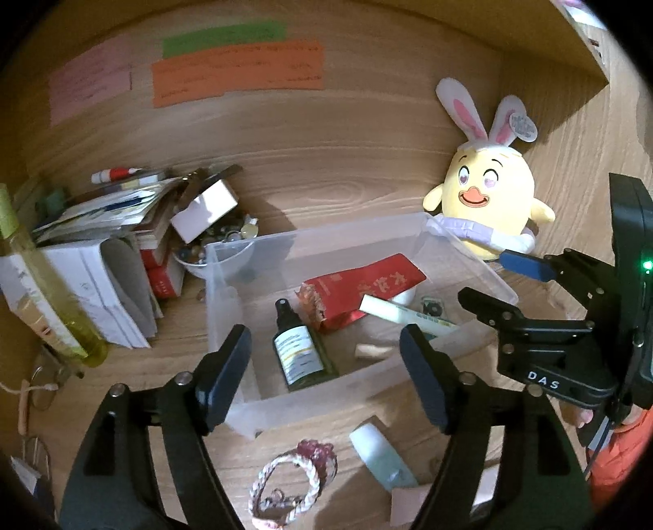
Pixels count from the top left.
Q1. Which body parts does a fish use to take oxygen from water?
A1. A fish uses its gills to take oxygen from water.

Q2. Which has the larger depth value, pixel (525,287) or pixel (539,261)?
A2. pixel (525,287)

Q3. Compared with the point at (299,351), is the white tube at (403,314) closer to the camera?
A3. no

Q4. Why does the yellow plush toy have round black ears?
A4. Its ears are actually long and upright, white with pink insides, like a rabbit's.

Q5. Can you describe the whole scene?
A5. A robot's black gripper reaches over a wooden surface holding a clear plastic bin with a dark dropper bottle, a red packet and a few other small items. A yellow plush toy sits behind the bin, while papers, pens and a bottle of yellowish liquid are on the left. Colored paper notes are stuck to the wooden wall at the back.

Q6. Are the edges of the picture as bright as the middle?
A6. No, the corners fade to black while the middle is well lit.

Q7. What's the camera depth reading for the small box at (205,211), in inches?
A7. 9.2

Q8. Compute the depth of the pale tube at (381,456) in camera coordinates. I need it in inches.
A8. 5.6

